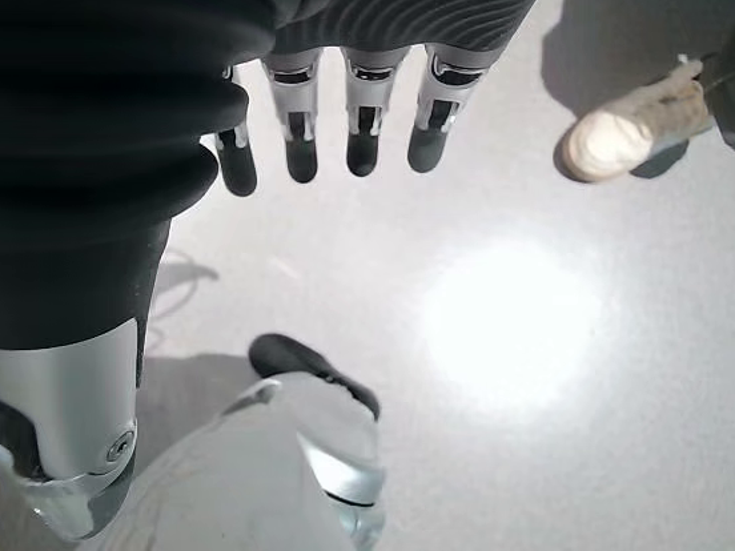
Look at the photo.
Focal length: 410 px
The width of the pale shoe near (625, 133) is 0.090 m.
